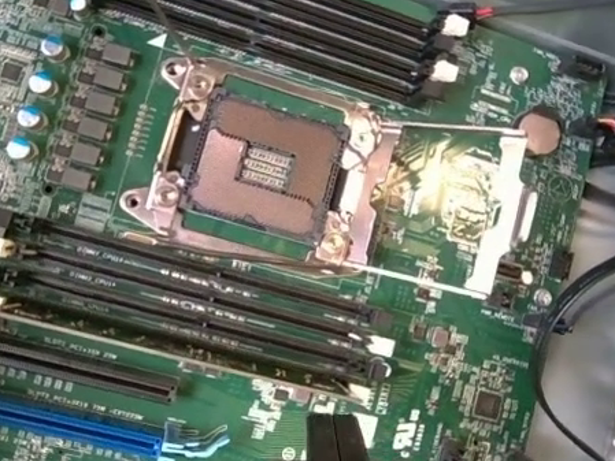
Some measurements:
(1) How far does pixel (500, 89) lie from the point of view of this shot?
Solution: Pixel (500, 89) sits about 24.4 cm away.
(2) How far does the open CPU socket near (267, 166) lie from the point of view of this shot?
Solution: The open CPU socket near (267, 166) sits about 22.2 cm away.
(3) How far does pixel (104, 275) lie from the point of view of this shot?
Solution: Pixel (104, 275) sits about 20.6 cm away.
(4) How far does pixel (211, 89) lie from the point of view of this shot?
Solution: Pixel (211, 89) sits about 21.6 cm away.
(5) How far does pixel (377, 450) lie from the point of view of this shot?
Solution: Pixel (377, 450) sits about 22.6 cm away.
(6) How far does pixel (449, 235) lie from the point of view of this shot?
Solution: Pixel (449, 235) sits about 23.6 cm away.
